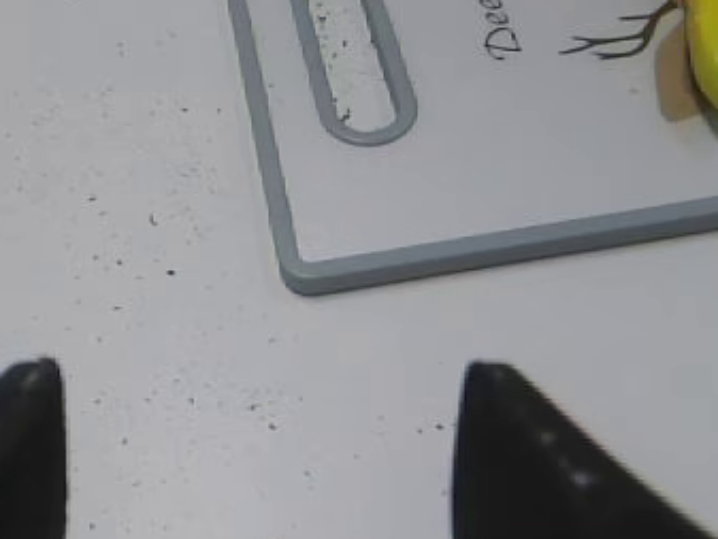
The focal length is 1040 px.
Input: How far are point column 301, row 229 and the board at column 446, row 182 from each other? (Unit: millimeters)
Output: About 57 mm.
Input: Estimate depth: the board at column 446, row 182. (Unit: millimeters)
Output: About 394 mm.
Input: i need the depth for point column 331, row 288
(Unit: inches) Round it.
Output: About 15 in.
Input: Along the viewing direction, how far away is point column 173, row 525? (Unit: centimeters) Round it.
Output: About 33 cm.
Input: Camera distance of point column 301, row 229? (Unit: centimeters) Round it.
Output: About 38 cm.
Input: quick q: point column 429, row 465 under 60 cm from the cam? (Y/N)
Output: Y.
